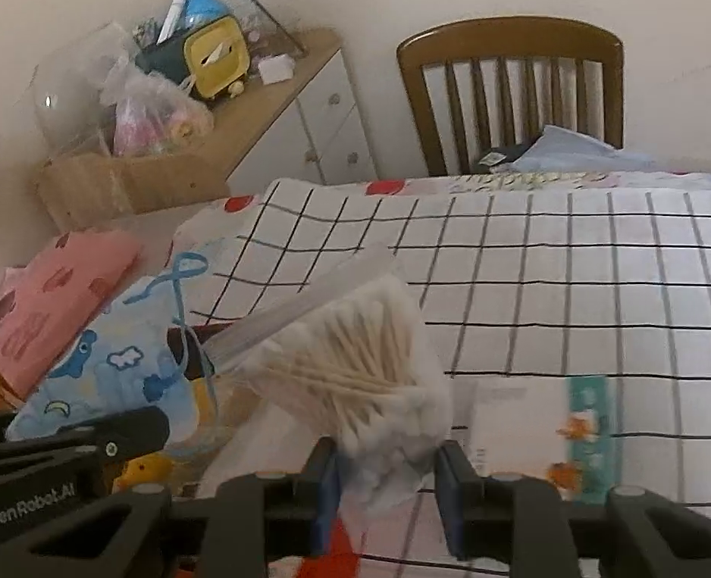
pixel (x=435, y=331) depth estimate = 425 millimeters
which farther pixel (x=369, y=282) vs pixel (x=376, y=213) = Pixel (x=376, y=213)
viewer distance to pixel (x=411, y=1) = 1073 millimeters
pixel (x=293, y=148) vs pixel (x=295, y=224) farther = Pixel (x=293, y=148)
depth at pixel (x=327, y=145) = 1063 millimeters
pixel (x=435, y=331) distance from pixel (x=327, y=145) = 717 millimeters
